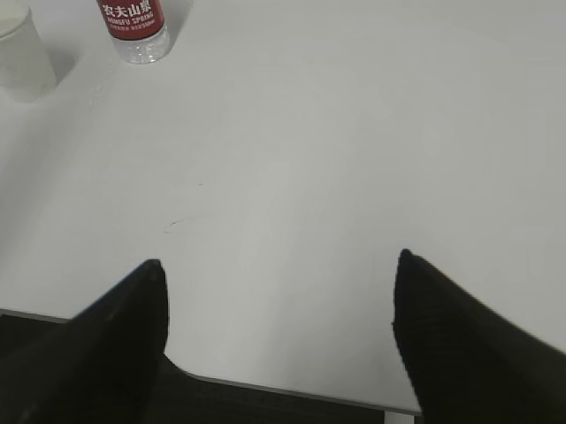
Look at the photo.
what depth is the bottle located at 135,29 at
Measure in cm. 47.5 centimetres.
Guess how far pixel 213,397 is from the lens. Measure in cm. 30.8 centimetres.
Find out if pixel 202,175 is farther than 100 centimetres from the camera No.
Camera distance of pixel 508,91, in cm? 46.9 centimetres.
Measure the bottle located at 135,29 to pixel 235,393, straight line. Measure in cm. 38.3 centimetres.
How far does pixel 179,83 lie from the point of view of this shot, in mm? 484 millimetres.
